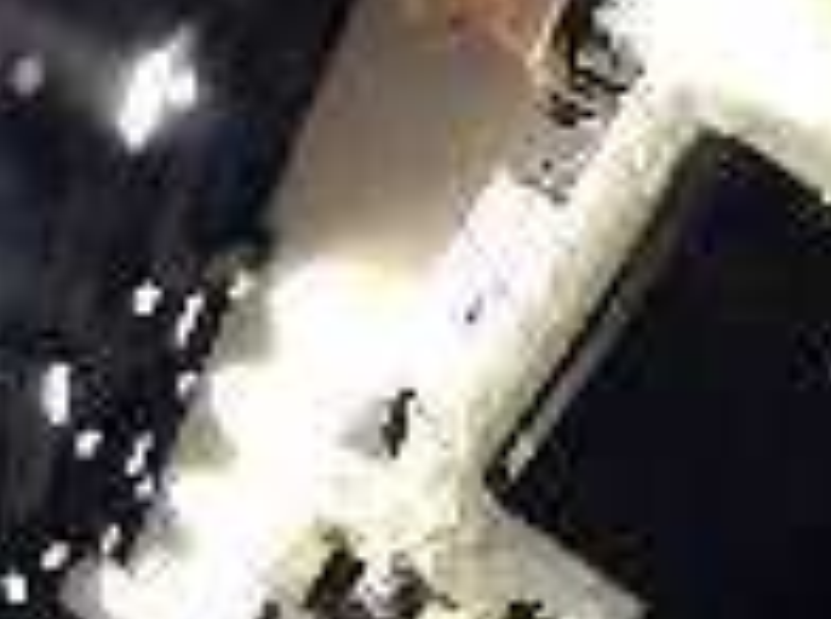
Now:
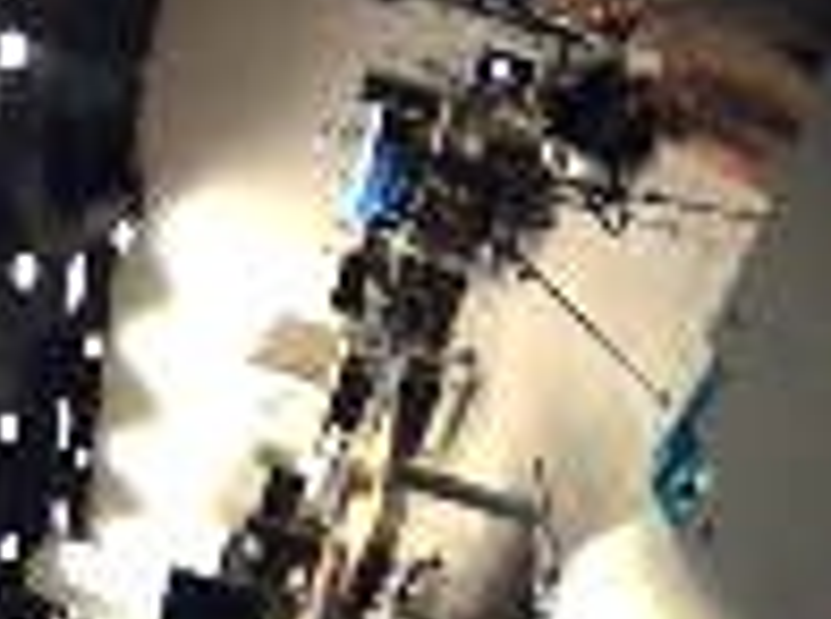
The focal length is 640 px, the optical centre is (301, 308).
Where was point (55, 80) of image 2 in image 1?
[215, 123]
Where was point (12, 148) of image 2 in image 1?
[161, 176]
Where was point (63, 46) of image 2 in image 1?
[231, 94]
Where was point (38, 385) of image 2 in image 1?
[128, 408]
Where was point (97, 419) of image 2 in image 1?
[171, 454]
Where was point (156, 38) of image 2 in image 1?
[316, 107]
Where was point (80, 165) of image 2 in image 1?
[217, 208]
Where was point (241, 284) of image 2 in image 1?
[345, 359]
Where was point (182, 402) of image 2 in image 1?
[257, 459]
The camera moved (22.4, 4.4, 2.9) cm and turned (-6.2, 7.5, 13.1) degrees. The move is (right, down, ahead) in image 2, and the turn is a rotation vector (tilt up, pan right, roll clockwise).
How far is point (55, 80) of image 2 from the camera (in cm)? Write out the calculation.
Same point in image 1: (215, 123)
Lens distortion: too large to triangulate
Depth by eye ≈ 482.4 cm
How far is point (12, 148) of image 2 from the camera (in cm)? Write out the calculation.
Same point in image 1: (161, 176)
Lens distortion: too large to triangulate
Depth by eye ≈ 462.4 cm
